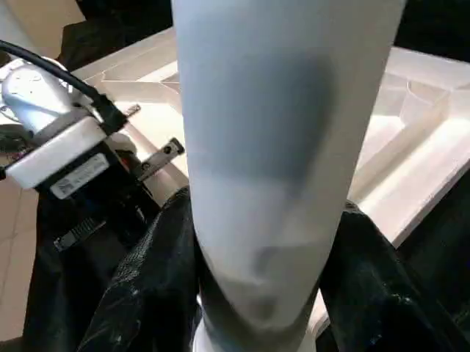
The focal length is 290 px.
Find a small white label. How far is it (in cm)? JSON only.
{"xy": [76, 177], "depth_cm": 16.9}
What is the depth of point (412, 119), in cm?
35.9
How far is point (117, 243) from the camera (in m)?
0.308
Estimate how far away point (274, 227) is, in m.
0.061
